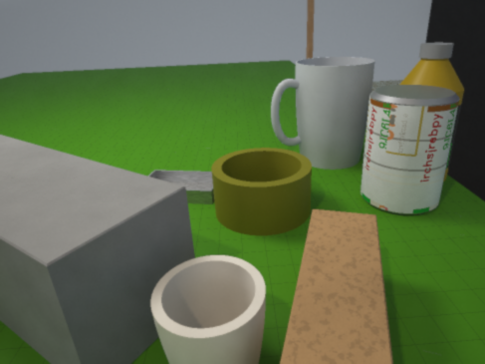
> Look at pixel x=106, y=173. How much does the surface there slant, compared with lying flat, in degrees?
0 deg
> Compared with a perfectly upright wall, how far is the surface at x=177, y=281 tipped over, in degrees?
3 deg
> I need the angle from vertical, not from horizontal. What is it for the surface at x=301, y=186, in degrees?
0 deg
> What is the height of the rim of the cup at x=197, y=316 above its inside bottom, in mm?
49 millimetres
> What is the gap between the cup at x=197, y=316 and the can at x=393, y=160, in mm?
183 millimetres
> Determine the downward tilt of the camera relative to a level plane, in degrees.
25 deg
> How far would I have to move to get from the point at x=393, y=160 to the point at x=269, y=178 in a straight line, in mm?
129 millimetres
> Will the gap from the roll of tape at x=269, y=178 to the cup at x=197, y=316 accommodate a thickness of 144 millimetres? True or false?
False
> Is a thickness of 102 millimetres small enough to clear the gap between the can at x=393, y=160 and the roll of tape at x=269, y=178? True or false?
False
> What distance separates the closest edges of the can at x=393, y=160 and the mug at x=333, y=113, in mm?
45 millimetres
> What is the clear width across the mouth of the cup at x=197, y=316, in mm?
46 millimetres
